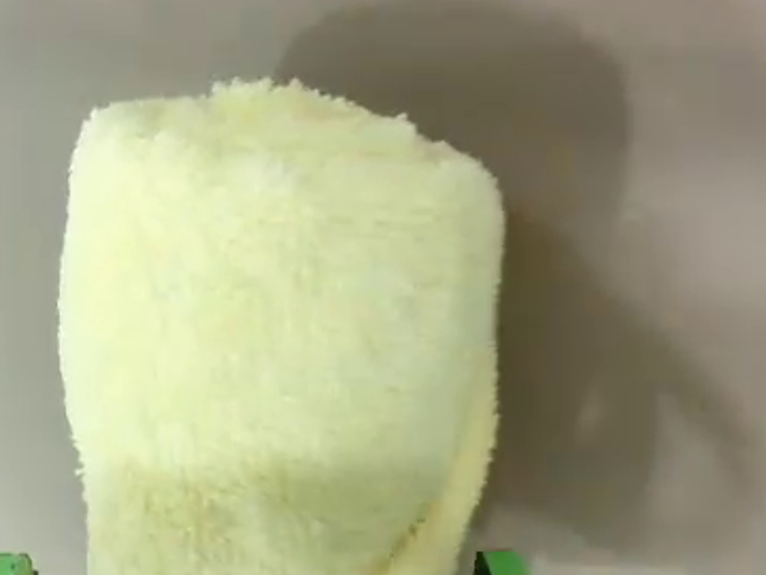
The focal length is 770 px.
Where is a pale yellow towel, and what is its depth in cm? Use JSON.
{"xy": [277, 454], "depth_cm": 11.2}
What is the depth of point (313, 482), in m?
0.11
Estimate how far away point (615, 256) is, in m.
0.14
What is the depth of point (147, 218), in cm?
10.5
